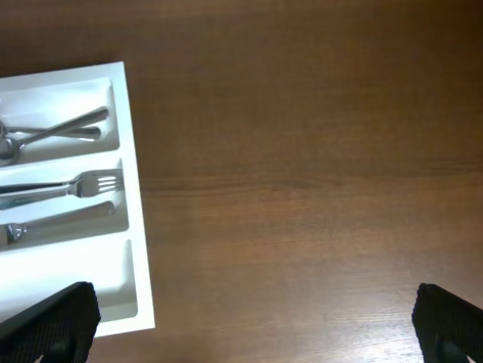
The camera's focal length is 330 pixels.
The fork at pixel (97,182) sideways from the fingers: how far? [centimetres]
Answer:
21.2 centimetres left
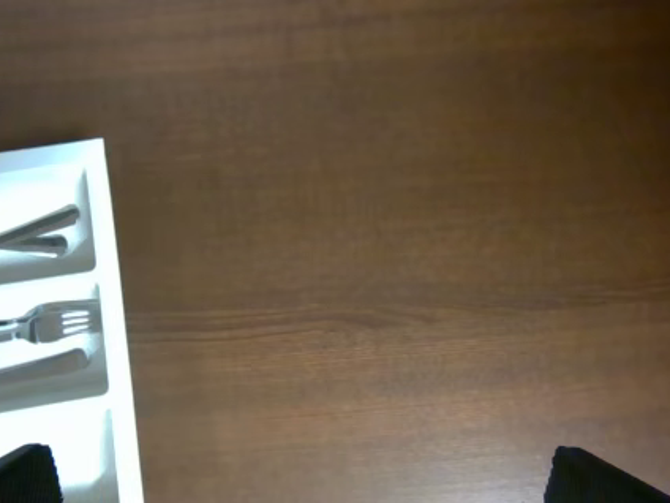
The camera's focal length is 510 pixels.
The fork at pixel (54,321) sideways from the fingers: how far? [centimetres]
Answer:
21.7 centimetres left
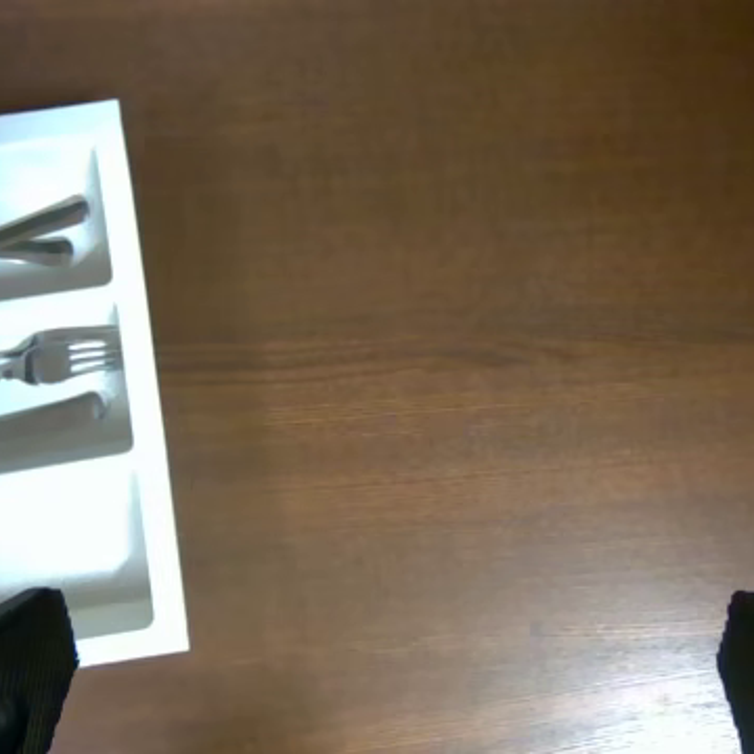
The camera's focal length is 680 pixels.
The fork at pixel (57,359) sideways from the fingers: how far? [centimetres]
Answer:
21.9 centimetres left
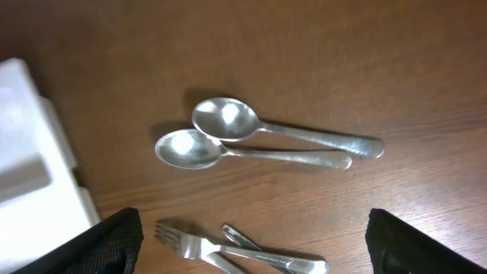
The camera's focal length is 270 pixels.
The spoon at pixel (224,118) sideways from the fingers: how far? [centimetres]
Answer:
2.8 centimetres left
